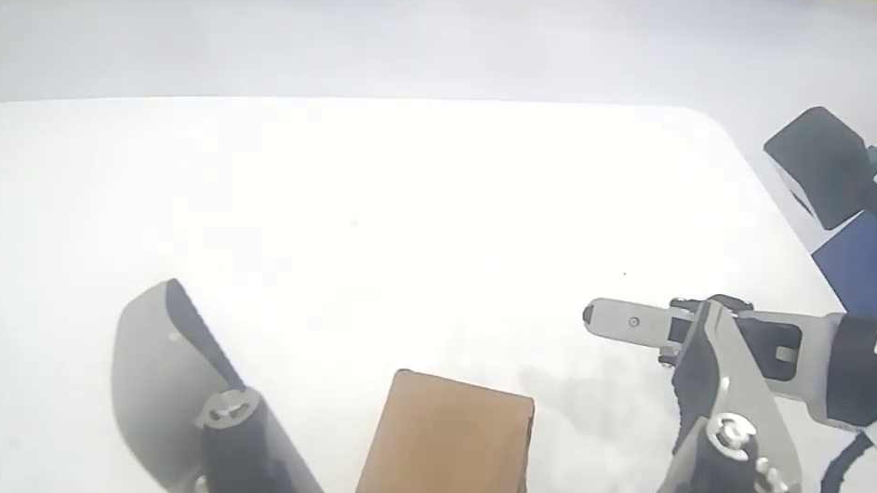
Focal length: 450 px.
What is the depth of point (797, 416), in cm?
36.8
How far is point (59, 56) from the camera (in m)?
1.532
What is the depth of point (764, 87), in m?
2.077
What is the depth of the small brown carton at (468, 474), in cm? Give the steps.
Actual span ≈ 8.2 cm
Edges: (368, 452), (525, 487)
Span in the image = √((525 - 368)² + (487 - 452)²) = 161 px
Depth = focal length × actual span / span in the image = 450 × 8.2 / 161 = 22.9 cm
